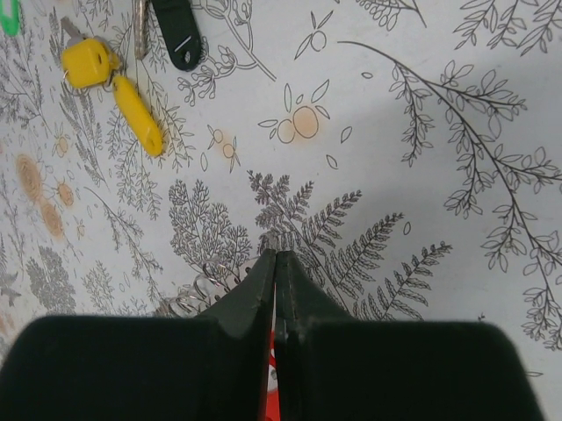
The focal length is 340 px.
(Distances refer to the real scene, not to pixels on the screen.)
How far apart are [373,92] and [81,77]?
0.173m

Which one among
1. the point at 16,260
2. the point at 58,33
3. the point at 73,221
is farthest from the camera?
the point at 16,260

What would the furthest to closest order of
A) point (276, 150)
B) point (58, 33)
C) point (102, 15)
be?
point (58, 33) → point (102, 15) → point (276, 150)

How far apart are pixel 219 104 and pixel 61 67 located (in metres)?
0.134

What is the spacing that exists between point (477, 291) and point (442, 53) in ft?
0.270

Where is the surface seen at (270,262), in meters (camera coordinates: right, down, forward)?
(-0.005, 0.017, 0.123)

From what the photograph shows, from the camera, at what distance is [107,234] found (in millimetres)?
238

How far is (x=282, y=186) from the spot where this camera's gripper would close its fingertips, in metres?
0.032

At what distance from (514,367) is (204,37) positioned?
166 mm

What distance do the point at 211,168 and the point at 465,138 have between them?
4.48 inches

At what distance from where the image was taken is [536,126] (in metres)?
0.101

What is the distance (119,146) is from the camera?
20.6 centimetres

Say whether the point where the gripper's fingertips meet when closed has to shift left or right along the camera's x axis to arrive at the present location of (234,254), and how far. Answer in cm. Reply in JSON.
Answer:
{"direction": "left", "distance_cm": 2.2}

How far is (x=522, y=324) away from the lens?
115 mm

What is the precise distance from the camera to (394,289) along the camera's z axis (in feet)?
0.449

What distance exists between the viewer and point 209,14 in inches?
5.92

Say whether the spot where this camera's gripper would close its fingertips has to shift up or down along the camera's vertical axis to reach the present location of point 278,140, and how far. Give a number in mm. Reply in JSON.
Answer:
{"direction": "up", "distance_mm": 51}

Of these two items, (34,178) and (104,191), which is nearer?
(104,191)

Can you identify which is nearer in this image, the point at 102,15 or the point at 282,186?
the point at 282,186

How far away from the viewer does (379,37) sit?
0.117 m

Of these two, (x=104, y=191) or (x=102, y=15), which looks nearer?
(x=102, y=15)

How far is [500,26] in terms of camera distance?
0.100 m

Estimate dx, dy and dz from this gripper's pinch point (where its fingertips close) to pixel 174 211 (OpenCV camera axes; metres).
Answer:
(-0.058, -0.020, 0.045)

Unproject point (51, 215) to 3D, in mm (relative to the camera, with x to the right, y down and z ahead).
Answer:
(-189, 0, 276)

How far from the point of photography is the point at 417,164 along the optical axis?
12.1 cm

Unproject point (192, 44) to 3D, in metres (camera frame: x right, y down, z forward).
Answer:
(-0.041, -0.078, 0.155)

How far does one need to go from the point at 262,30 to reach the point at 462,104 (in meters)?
0.083
